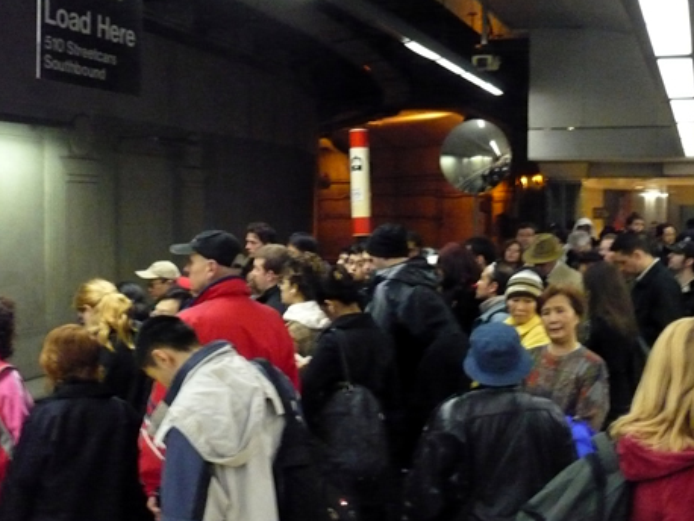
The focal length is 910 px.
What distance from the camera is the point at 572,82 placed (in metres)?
10.7

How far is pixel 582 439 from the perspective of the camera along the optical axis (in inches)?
125

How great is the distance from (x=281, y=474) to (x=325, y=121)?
16967 millimetres

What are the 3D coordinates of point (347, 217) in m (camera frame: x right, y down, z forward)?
(0.02, -1.13, 23.57)

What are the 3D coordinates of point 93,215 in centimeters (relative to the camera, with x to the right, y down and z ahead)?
(-272, -48, 972)

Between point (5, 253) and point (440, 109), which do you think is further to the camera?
point (440, 109)

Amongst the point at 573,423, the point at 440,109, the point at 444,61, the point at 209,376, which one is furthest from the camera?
the point at 440,109

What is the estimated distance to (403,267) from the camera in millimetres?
4707

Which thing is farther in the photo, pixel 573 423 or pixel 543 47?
pixel 543 47

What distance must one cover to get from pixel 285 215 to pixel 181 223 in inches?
136

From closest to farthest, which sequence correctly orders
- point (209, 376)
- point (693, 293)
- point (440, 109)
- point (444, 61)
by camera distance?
point (209, 376) < point (693, 293) < point (444, 61) < point (440, 109)

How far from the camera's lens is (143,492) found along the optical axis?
339cm

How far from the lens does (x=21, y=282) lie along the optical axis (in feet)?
28.5

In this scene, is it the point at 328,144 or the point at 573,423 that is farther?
the point at 328,144

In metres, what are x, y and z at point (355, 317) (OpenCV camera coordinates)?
(0.04, 0.25, 3.99)

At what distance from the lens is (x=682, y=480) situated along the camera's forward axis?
2261 millimetres

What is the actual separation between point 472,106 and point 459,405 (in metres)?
17.1

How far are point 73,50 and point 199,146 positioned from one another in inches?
284

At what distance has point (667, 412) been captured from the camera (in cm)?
233

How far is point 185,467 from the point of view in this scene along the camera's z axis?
104 inches

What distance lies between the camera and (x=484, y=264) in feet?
21.7

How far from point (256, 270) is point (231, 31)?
327 inches

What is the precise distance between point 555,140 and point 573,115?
1.17 ft
